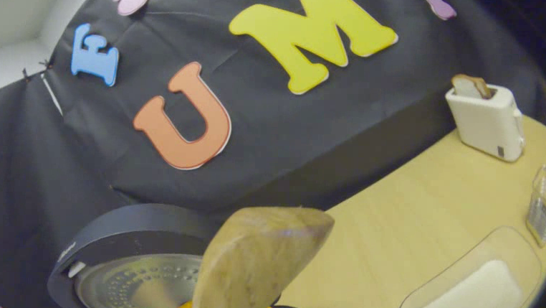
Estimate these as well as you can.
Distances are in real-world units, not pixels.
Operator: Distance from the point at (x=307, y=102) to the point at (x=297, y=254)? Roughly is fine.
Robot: ~608 mm.
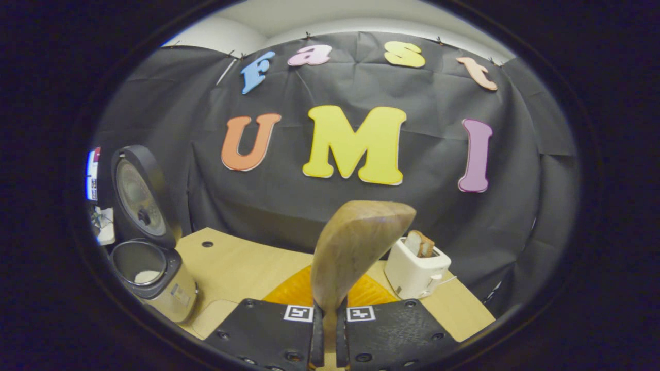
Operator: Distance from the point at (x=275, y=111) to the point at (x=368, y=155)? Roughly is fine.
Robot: ~491 mm.
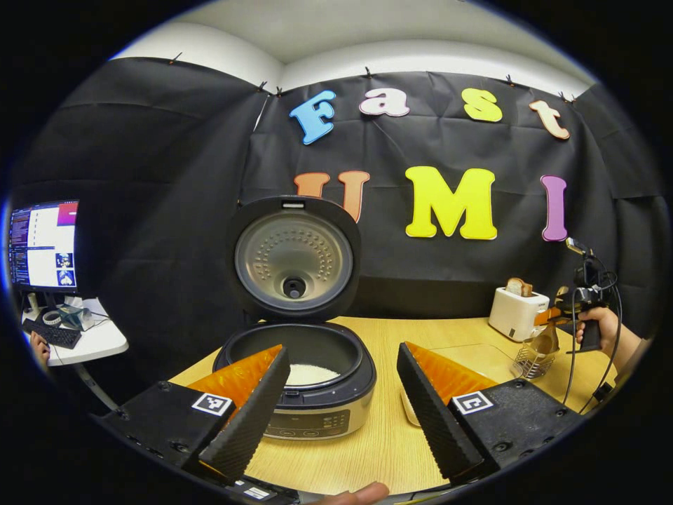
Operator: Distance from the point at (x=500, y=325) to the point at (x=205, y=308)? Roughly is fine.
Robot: ~1122 mm.
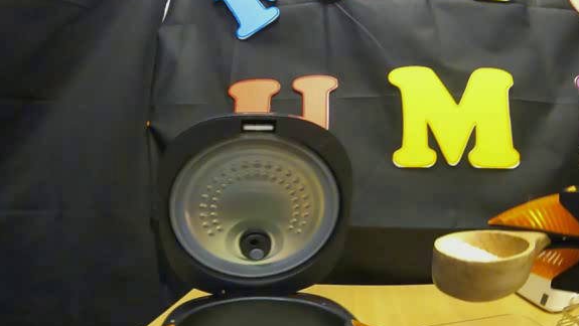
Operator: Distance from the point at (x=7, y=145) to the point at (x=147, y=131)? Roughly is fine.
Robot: ~452 mm.
